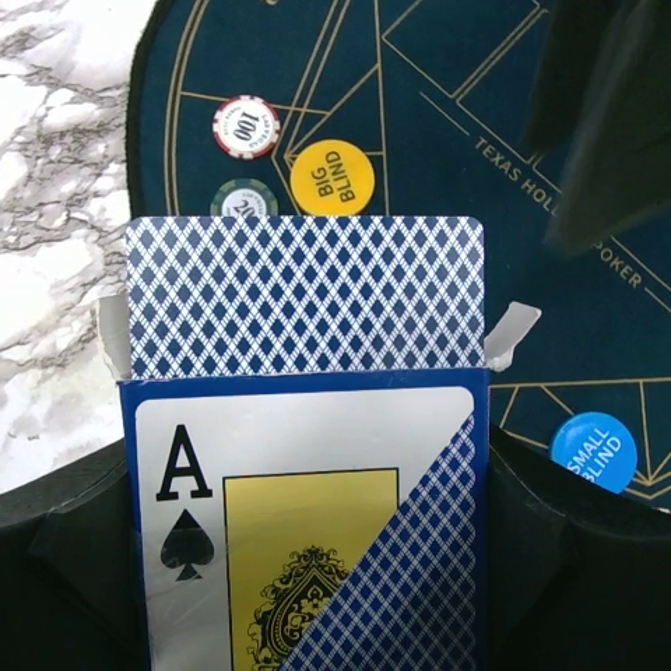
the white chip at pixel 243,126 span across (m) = 0.041
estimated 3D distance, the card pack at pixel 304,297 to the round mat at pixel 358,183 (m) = 0.250
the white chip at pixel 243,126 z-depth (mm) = 332
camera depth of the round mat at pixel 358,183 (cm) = 32.9
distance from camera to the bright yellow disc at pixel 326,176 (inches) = 12.9
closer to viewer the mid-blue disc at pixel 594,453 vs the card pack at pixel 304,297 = card pack
